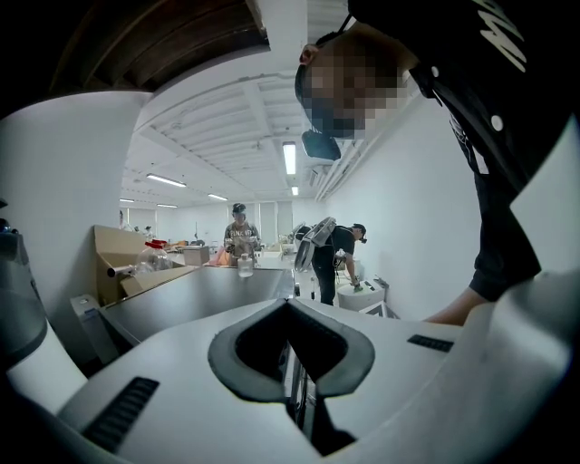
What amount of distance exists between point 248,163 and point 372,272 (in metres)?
3.53

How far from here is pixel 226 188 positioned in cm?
440.1

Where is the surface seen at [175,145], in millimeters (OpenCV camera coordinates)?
(-1992, -1547, 1746)

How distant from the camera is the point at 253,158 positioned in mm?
2791

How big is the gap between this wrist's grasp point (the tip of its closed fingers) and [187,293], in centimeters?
49.0

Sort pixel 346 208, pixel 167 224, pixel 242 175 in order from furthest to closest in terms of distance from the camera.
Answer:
pixel 167 224, pixel 242 175, pixel 346 208

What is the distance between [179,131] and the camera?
1.52m

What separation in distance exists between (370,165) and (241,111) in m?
2.14

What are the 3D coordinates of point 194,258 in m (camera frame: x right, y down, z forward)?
(-3.084, 0.862, 3.933)

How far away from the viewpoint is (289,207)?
4.90m

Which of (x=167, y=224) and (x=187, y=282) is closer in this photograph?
(x=187, y=282)

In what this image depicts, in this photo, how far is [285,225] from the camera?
492.9 cm

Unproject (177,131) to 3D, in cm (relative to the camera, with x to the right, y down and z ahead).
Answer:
(-175.8, -160.3, 149.6)

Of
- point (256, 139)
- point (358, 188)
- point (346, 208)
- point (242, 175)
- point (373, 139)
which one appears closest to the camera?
point (373, 139)

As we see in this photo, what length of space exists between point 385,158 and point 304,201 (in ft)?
11.31

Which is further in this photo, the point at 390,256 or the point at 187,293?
the point at 390,256

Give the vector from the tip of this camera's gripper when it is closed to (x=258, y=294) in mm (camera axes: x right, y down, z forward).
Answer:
(-106, 153, 319)

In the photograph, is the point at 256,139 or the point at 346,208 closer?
the point at 256,139

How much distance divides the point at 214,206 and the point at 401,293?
219.41 inches

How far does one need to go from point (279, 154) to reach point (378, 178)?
1831mm

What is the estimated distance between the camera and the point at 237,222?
6.132 feet

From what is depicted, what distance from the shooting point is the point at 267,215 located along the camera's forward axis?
487.5 cm

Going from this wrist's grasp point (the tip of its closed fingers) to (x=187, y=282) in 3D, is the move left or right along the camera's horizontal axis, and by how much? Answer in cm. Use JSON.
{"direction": "left", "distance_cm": 43.9}

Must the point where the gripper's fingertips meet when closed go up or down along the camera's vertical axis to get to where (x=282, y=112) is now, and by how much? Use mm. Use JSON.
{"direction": "up", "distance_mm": 1702}

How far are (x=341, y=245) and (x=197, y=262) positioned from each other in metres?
4.40

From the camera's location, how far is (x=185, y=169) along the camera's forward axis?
2.73 metres

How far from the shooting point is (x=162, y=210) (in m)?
4.52
